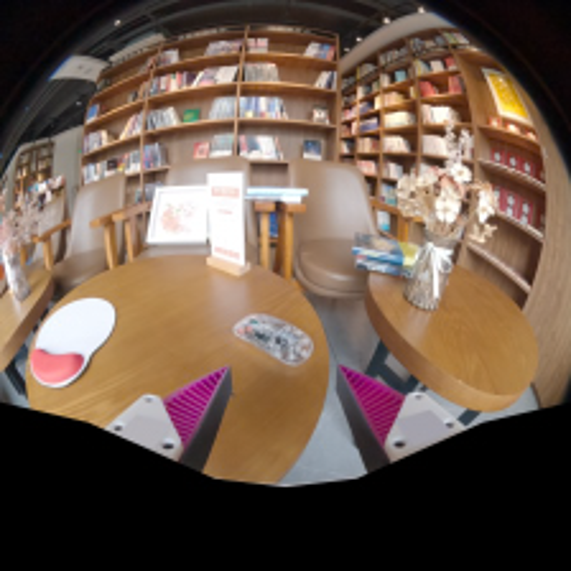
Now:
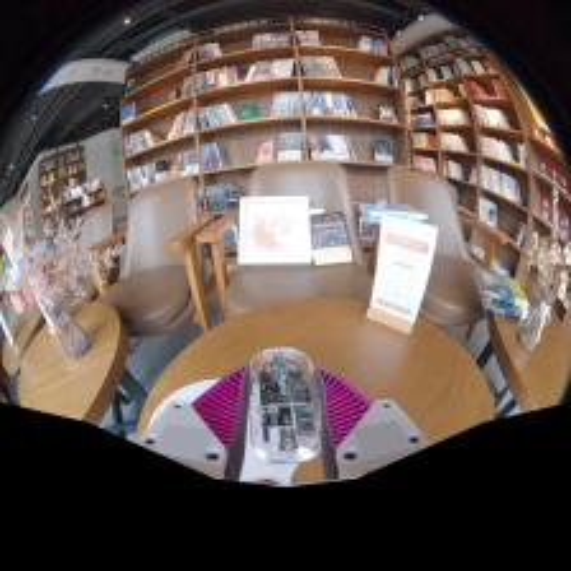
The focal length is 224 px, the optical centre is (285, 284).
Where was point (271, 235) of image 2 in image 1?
[176, 219]
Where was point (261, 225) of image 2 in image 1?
[169, 211]
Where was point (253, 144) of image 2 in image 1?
[191, 145]
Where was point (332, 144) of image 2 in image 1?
[261, 144]
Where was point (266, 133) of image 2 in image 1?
[204, 135]
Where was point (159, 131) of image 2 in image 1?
[114, 131]
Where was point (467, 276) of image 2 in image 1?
hidden
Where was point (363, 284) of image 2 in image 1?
hidden
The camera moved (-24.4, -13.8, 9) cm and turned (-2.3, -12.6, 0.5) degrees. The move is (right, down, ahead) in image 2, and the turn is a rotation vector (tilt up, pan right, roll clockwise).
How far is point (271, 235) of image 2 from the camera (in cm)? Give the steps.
In image 1: (176, 219)
Lens distortion: too large to triangulate
Estimated depth ≈ 91.6 cm
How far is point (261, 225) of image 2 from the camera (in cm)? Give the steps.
In image 1: (169, 211)
Lens distortion: too large to triangulate
Estimated depth ≈ 91.9 cm
